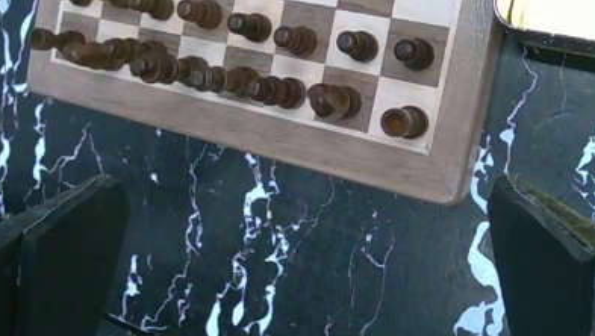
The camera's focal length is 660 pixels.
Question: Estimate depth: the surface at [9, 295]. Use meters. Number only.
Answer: 0.101

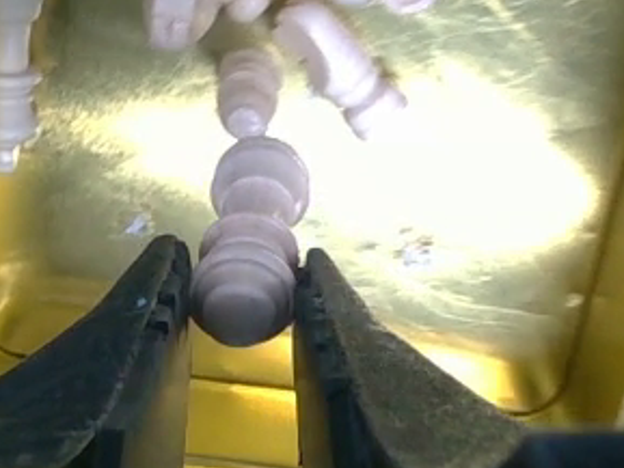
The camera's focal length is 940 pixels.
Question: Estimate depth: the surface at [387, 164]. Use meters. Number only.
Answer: 0.247

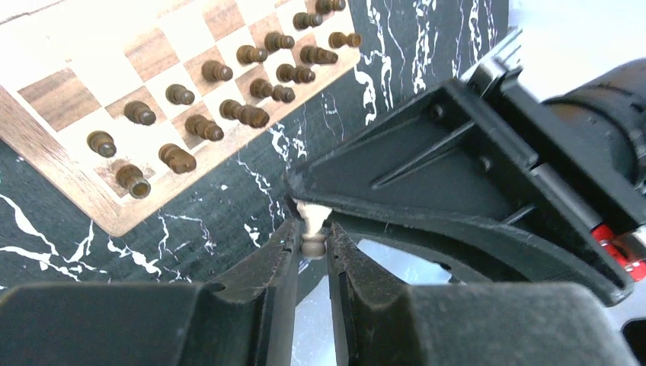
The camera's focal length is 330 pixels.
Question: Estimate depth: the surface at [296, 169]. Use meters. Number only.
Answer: 0.140

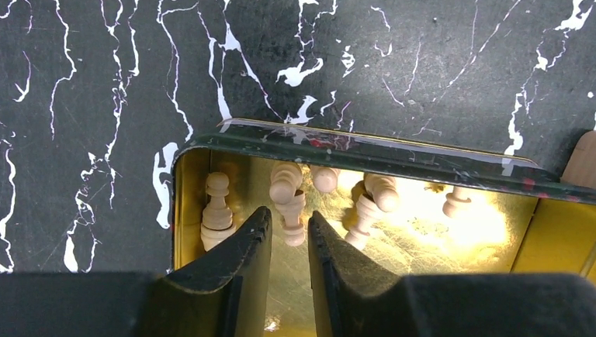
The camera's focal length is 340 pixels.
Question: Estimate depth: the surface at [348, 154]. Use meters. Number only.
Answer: 0.128

